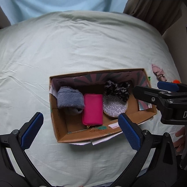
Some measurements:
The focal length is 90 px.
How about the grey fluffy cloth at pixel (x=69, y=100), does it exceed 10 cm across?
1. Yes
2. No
2
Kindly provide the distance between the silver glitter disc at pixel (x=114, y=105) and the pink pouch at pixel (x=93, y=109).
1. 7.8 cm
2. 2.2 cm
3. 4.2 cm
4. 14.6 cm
1
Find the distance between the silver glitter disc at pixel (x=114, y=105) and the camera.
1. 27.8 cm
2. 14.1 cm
1
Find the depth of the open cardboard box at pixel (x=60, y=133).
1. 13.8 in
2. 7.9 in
2
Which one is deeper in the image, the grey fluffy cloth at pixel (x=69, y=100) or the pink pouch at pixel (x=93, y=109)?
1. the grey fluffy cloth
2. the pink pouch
2
